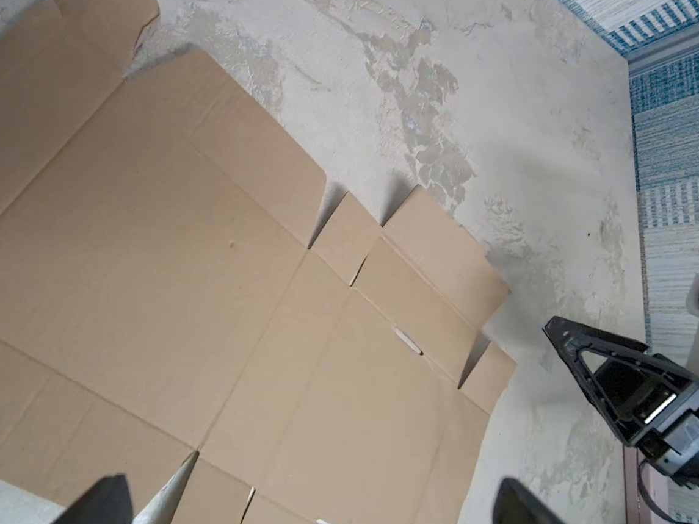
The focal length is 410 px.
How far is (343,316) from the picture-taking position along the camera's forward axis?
305mm

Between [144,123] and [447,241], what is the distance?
0.266 metres

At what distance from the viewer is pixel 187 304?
0.768ft

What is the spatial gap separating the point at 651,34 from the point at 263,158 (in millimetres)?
763

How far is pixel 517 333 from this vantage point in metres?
0.445

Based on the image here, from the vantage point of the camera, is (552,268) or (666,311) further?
(666,311)

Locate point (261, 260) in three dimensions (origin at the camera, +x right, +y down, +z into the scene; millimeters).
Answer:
(-60, -1, 267)

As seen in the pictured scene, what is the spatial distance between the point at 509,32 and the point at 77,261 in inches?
20.02

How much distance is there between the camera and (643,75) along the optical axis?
2.571 ft

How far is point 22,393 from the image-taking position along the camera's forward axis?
0.596 feet

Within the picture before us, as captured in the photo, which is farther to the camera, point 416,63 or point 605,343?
point 416,63

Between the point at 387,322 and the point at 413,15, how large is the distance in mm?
268

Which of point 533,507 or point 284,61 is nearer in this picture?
point 533,507

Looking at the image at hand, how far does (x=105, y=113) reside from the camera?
217 mm

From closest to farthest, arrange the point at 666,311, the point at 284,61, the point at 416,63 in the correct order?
1. the point at 284,61
2. the point at 416,63
3. the point at 666,311

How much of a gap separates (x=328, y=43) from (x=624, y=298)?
1.815 feet

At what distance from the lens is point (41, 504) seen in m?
0.182

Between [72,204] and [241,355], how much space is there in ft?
0.406

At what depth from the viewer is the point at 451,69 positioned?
0.420 metres

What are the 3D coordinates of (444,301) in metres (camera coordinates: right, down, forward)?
(0.083, 0.034, 0.377)

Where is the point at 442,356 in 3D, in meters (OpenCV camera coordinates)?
(0.079, 0.078, 0.369)

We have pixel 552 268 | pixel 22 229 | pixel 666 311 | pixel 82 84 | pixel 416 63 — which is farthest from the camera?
pixel 666 311

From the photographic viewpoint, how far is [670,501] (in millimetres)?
586
